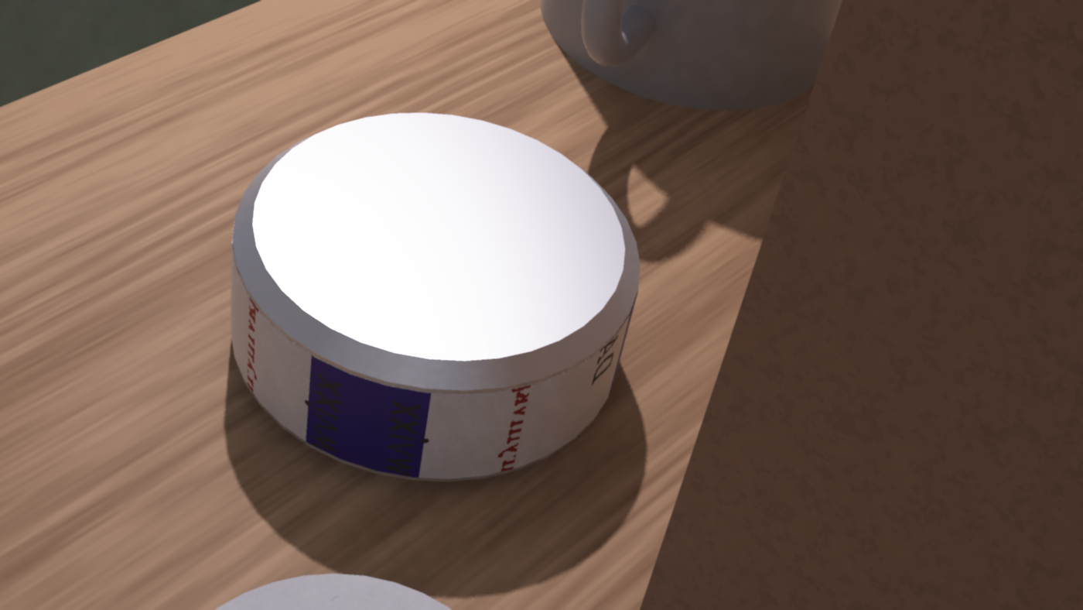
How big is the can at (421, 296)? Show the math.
Actual span ≈ 8.1 cm
Endpoints: (231, 282), (632, 313)
Span in the image = sqrt((632 - 231)^2 + (313 - 282)^2) = 402 px
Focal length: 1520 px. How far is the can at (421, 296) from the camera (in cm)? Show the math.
Depth = focal length * actual span / span in the image = 1520 * 8.1 / 402 = 30.6 cm
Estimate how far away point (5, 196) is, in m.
0.35
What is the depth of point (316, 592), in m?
0.26
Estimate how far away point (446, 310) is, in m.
0.30
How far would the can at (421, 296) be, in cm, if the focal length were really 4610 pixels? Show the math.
Depth = focal length * actual span / span in the image = 4610 * 8.1 / 402 = 92.9 cm
